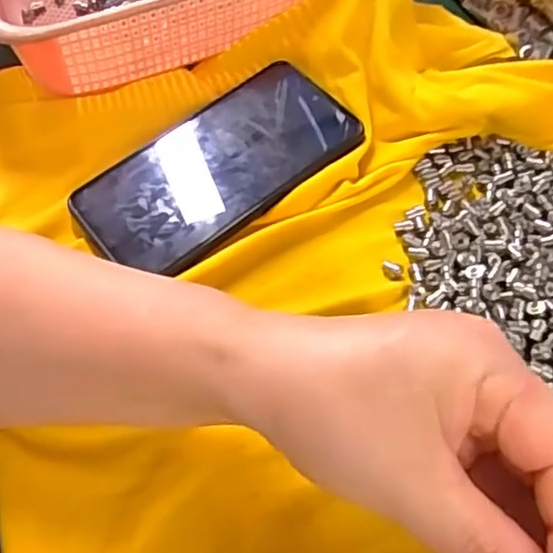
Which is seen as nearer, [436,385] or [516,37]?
[436,385]

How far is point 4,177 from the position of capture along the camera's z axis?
0.359 m

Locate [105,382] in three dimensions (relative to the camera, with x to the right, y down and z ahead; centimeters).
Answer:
(-6.3, 3.8, 22.6)

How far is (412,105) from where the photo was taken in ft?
1.195

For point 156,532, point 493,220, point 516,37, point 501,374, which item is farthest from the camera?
point 516,37

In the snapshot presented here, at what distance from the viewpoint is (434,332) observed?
0.658 feet

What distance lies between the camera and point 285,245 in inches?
13.41

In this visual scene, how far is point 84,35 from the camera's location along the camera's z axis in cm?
34.2

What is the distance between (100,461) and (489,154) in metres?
0.267

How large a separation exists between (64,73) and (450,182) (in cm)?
23.8

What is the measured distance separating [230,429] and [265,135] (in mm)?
168

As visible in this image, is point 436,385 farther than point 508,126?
No

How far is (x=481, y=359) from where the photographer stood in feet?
0.625

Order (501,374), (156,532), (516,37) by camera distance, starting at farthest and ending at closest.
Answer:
(516,37)
(156,532)
(501,374)

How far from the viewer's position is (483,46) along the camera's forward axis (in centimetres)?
40.2

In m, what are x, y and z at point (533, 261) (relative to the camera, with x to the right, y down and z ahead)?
(0.123, -0.009, 0.325)

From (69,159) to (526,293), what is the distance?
261 millimetres

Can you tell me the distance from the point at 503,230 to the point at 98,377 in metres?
0.224

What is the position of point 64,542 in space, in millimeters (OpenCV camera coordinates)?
(-89, 108, 260)

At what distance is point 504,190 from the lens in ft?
1.165

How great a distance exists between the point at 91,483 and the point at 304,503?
91 millimetres

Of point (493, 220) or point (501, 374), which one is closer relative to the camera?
point (501, 374)

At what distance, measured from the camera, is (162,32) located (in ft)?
1.188
